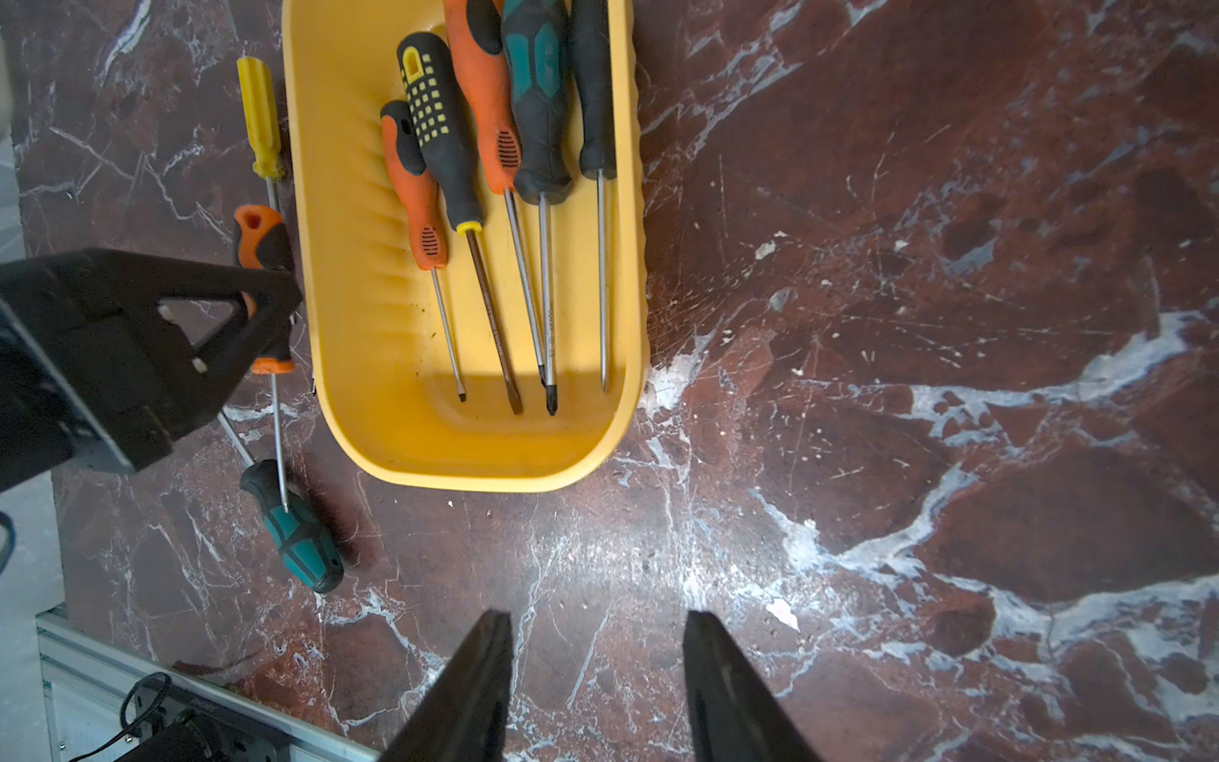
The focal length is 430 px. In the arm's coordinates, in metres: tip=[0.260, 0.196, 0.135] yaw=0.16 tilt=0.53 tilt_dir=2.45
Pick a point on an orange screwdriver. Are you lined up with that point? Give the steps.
Orange screwdriver: at (416, 188)
Spot straight below the gripper: (690, 472)
Error right in the picture: about -0.149 m
Error up in the picture: about 0.138 m
Picture right, in the arm's axes = (cos(yaw), sin(yaw)) = (cos(0.16), sin(0.16)) = (0.987, 0.159)
Picture up, in the arm's axes = (-sin(yaw), cos(yaw)) = (-0.159, 0.987)
Move = error right * picture right + error up * picture up = -0.149 * (0.987, 0.159) + 0.138 * (-0.159, 0.987) = (-0.169, 0.113) m
New position = tip + move = (0.260, 0.196) + (-0.169, 0.113) = (0.091, 0.309) m
Length of the move = sqrt((-0.169)^2 + 0.113^2) = 0.203 m
Lined up (within 0.02 m)? 0.203 >= 0.02, so no
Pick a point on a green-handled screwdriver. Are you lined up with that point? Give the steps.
Green-handled screwdriver: at (531, 27)
Spot straight below the gripper: (690, 472)
Error right in the picture: about -0.070 m
Error up in the picture: about 0.191 m
Picture right, in the arm's axes = (cos(yaw), sin(yaw)) = (cos(0.16), sin(0.16)) = (0.987, 0.159)
Picture up, in the arm's axes = (-sin(yaw), cos(yaw)) = (-0.159, 0.987)
Move = error right * picture right + error up * picture up = -0.070 * (0.987, 0.159) + 0.191 * (-0.159, 0.987) = (-0.099, 0.177) m
New position = tip + move = (0.260, 0.196) + (-0.099, 0.177) = (0.161, 0.373) m
Length of the move = sqrt((-0.099)^2 + 0.177^2) = 0.203 m
Lined up (within 0.02 m)? 0.203 >= 0.02, so no
